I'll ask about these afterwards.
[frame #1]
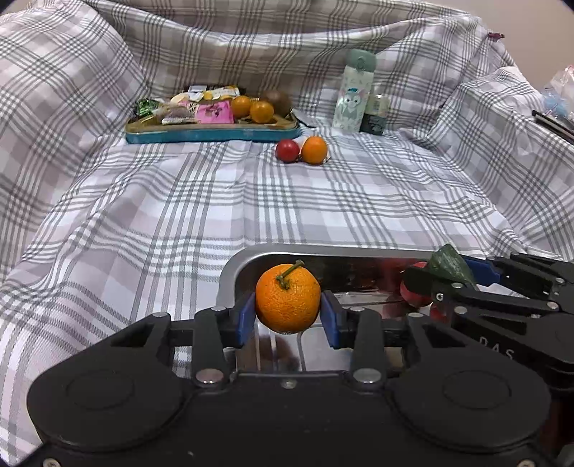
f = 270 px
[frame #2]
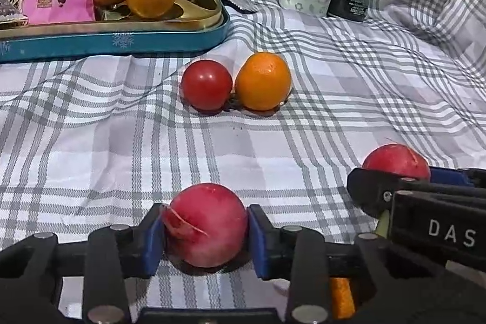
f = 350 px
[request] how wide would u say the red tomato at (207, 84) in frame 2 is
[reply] 3.4 cm.
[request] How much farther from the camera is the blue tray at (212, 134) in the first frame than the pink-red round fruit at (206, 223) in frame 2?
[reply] 25.9 cm.
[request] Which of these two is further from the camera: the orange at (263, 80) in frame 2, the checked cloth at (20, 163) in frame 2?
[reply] The orange.
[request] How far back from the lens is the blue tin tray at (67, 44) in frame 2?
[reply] 24.6 cm.
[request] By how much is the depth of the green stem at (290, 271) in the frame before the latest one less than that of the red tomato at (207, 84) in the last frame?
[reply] 7.2 cm.
